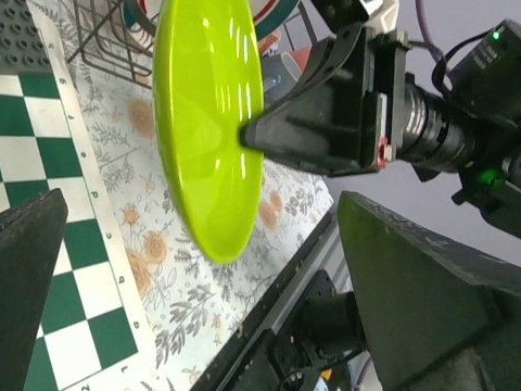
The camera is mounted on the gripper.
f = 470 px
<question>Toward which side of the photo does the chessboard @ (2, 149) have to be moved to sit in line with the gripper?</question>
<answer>right</answer>
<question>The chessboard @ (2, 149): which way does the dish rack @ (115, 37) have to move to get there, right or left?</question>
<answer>left</answer>
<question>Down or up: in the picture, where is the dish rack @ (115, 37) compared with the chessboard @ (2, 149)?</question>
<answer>up</answer>
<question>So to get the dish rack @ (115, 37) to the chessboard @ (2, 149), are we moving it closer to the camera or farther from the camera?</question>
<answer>closer</answer>
